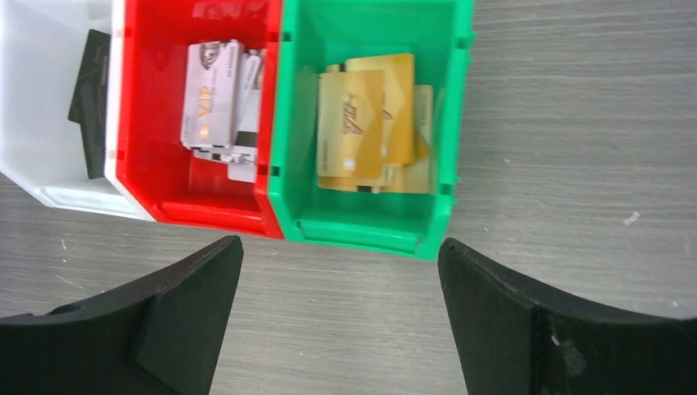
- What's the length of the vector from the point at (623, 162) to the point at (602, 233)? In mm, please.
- My estimate is 56 mm.
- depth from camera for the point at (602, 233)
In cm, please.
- Somewhere near 27.5 cm.
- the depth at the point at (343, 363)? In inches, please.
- Its depth is about 12.7 in.
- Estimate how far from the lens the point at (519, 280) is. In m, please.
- It's about 0.097 m away.
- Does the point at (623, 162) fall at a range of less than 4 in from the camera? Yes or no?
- No.
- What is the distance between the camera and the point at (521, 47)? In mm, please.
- Looks like 278 mm.
